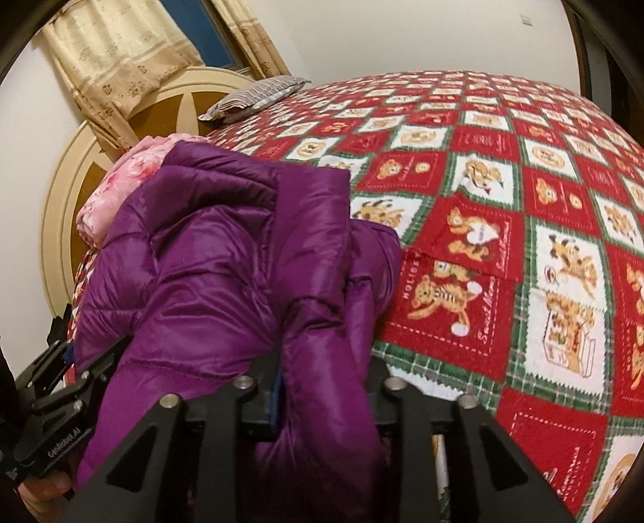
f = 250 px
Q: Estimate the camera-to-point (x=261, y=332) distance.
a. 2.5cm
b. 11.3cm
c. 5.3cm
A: b.
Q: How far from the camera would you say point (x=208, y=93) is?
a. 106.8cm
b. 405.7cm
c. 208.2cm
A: a.
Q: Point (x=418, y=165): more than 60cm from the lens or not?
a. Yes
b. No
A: b.
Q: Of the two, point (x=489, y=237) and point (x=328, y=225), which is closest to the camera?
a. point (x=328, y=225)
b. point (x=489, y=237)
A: a.
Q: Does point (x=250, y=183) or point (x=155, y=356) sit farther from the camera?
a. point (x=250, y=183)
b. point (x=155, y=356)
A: a.
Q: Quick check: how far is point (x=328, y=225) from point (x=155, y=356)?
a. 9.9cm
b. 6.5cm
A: a.
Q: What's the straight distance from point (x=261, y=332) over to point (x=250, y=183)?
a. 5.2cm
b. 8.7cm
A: b.
